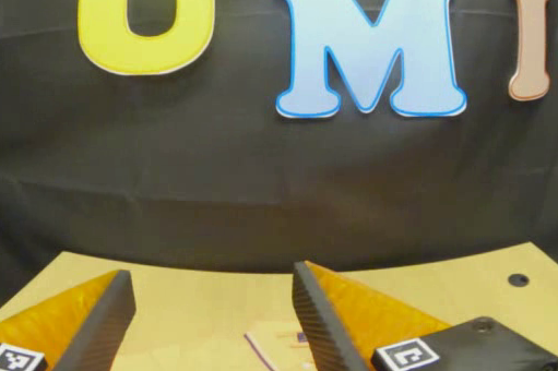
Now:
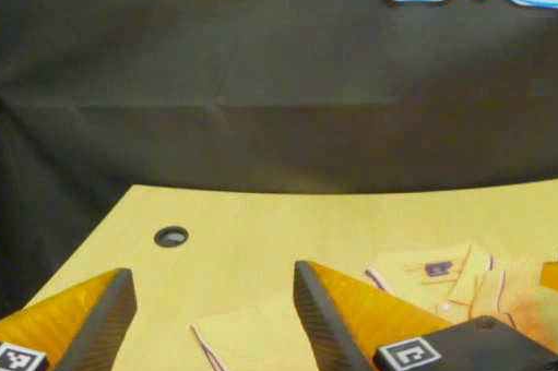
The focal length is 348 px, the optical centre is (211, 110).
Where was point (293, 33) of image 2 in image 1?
[197, 139]
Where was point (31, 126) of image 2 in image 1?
out of view
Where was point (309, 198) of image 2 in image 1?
[207, 274]
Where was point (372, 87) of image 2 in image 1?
[262, 187]
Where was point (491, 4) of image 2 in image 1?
[377, 117]
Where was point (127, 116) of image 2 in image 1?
[59, 195]
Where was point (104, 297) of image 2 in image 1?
on the gripper
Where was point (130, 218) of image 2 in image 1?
[57, 281]
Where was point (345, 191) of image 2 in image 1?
[240, 269]
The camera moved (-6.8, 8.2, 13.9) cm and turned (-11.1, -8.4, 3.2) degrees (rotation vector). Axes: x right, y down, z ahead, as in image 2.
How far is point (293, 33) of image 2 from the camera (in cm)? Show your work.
Same point in image 1: (197, 139)
Lens distortion: too large to triangulate
Estimated depth ≈ 60.7 cm
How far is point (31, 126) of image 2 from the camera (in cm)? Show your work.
Same point in image 1: out of view, so can't triangulate
Estimated depth ≈ 83.8 cm
